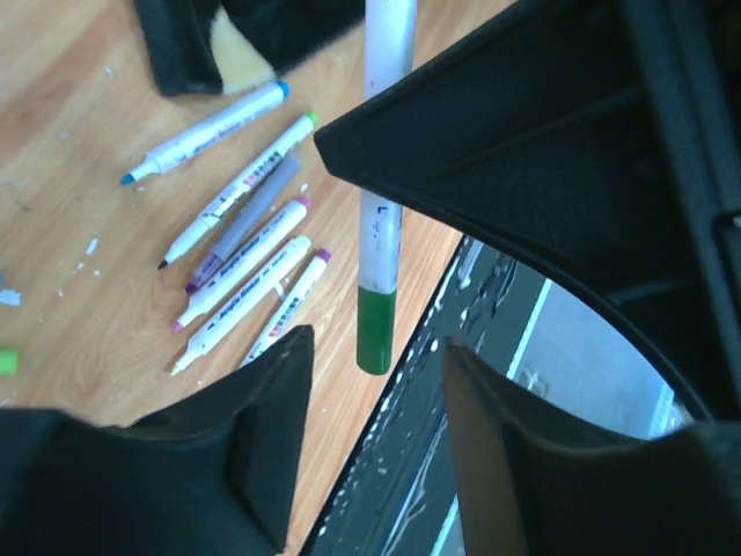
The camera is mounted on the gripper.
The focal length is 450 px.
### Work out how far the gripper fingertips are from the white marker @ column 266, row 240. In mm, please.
143 mm

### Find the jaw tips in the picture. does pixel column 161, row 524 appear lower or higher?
lower

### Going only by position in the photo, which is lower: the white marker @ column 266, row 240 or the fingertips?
the fingertips

